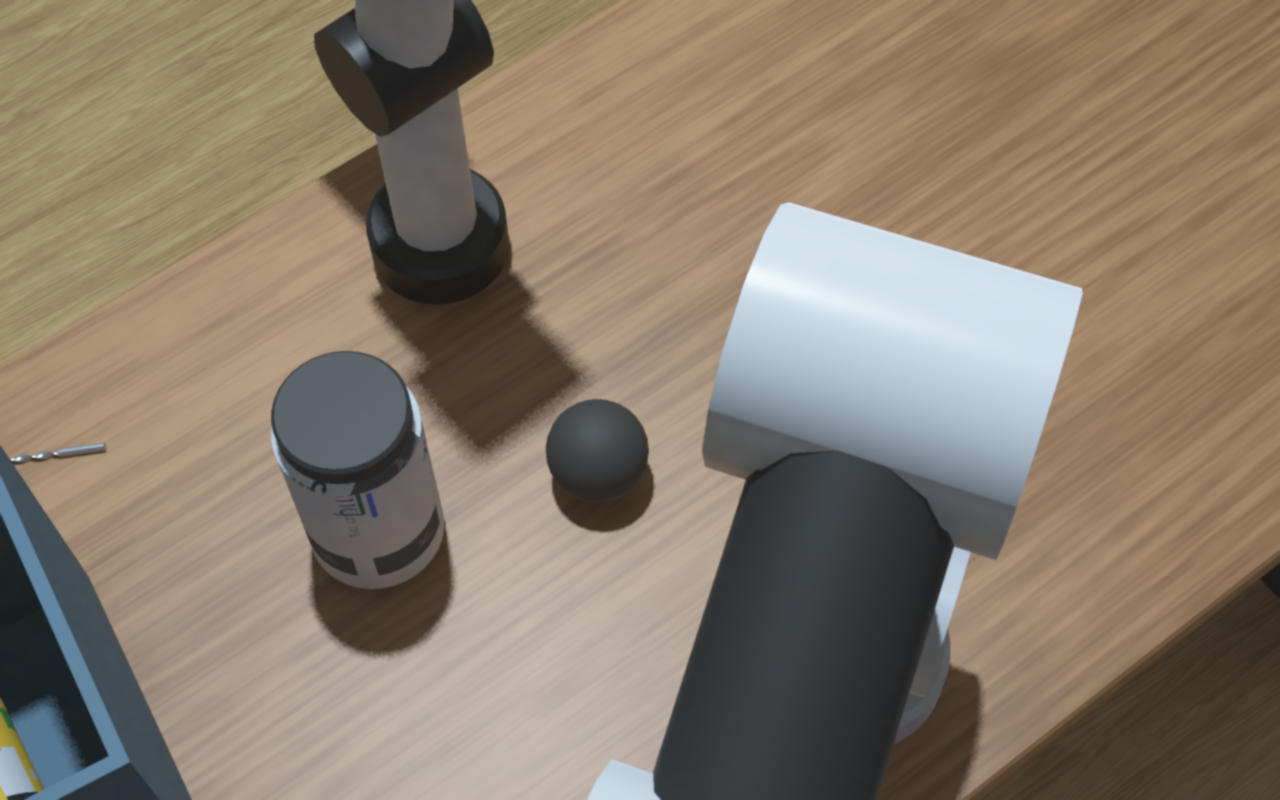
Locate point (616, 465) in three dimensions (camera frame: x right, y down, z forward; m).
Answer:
(-0.013, 0.035, 1.017)

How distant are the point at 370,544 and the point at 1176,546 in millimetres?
438

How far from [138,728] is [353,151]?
4.098 feet

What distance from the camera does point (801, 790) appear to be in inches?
18.81

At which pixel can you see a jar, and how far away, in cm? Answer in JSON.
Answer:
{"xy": [358, 468], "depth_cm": 91.2}

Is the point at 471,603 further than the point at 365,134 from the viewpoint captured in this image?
No

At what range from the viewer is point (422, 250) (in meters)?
1.097

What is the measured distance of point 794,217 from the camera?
50.1 centimetres

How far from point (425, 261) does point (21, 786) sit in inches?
14.68

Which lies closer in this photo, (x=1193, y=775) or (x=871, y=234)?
(x=871, y=234)

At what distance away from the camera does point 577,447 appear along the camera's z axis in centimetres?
101.5

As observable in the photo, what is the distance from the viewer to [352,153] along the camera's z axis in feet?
6.724

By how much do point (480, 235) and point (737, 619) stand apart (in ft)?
2.107

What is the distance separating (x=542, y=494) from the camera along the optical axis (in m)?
1.061

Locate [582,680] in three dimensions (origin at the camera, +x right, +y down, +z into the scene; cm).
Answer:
(-3.1, 14.9, 100.9)

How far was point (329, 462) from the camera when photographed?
0.912 meters

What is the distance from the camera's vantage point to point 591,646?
101.8 centimetres
